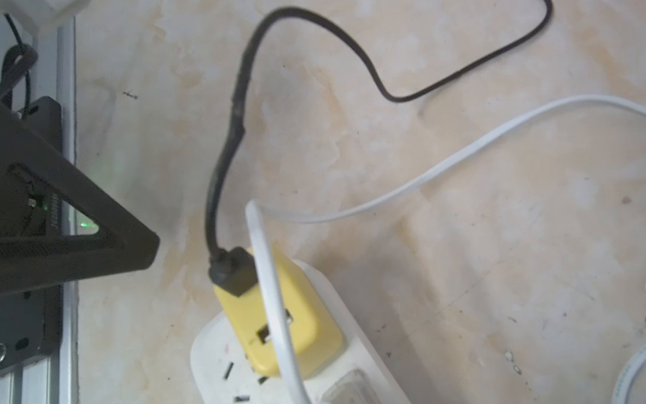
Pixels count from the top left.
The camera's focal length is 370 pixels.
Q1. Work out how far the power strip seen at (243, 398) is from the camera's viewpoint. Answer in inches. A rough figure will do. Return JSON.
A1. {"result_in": 7}

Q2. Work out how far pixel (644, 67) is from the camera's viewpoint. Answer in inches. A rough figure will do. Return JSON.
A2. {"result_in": 7}

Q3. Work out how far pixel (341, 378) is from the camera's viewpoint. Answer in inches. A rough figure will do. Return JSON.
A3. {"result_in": 5}

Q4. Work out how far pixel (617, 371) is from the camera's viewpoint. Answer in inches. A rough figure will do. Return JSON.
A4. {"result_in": 5}

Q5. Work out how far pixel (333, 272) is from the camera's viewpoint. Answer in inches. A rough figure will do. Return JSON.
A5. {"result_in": 7}

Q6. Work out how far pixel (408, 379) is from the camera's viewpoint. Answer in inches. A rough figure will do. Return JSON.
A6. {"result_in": 6}

